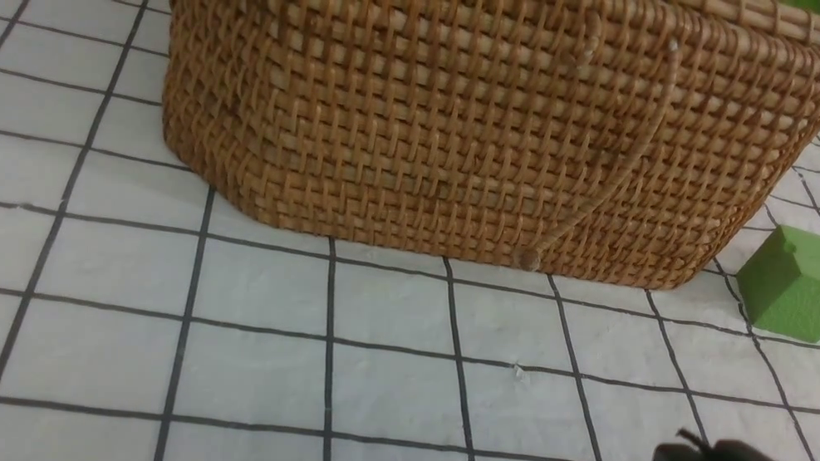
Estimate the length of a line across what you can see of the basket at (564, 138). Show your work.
Real size ≈ 24.8 cm
Edges: (167, 144), (806, 144)
Size in pixels = 806 - 167 = 639 px
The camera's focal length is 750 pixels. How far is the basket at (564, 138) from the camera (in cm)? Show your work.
Depth = focal length × real size / size in pixels = 750 × 24.8 / 639 = 29.1 cm
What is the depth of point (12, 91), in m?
0.31
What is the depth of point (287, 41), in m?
0.24
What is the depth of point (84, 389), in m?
0.23
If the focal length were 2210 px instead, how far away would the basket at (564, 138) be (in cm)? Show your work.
Depth = focal length × real size / size in pixels = 2210 × 24.8 / 639 = 85.8 cm
